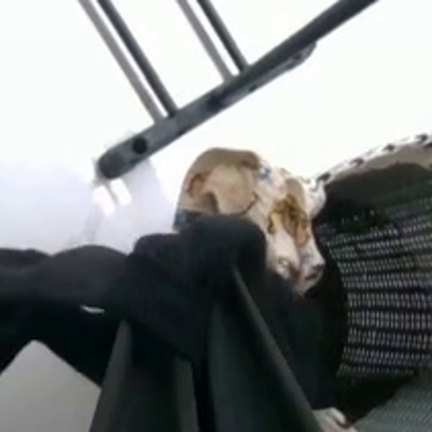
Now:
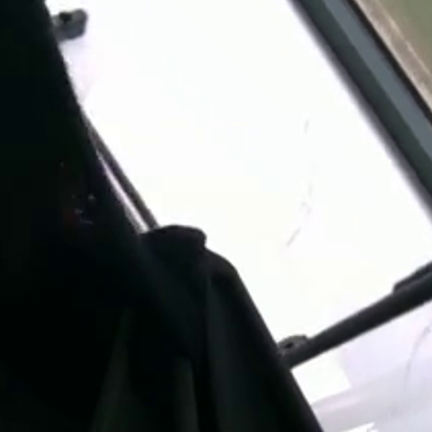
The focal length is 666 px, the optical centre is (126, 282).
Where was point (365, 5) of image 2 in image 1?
out of view
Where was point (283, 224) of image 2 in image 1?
out of view
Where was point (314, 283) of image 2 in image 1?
out of view
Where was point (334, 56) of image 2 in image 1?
out of view
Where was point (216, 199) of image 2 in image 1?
out of view
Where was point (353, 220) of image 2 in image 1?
out of view
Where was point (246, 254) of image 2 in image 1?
out of view
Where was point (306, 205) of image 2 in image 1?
out of view
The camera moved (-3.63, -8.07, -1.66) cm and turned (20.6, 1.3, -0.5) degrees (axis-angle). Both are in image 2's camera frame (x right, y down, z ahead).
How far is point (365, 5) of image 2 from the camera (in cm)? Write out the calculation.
Same point in image 1: out of view, so can't triangulate
Estimated depth ≈ 142.6 cm
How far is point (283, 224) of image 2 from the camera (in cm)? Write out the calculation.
Same point in image 1: out of view, so can't triangulate
Estimated depth ≈ 123.0 cm
